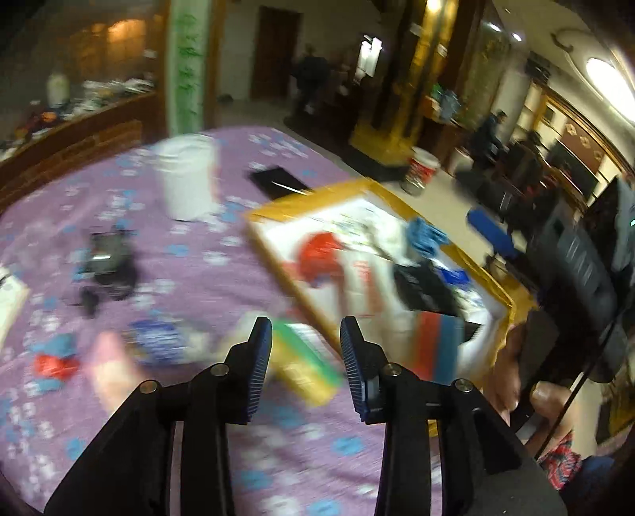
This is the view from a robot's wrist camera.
Tell me how far it is between the point at (370, 447) and the point at (416, 315). Report lengths in centimetres. Round it. Just the number. 14
In this picture, how far from the camera is the point at (351, 112), in centimetres? Round it. Just the number. 259
Okay, the point at (370, 447) versus the point at (343, 283): which one's closer to the camera? point at (370, 447)
I need the actual distance from the point at (351, 112) to the point at (228, 58), not the on-screen one. Report lengths in centimetres. Round it. Just the number. 264
Which is farther from the spot the photo was taken from, the point at (416, 315) or the point at (192, 165)? point at (192, 165)
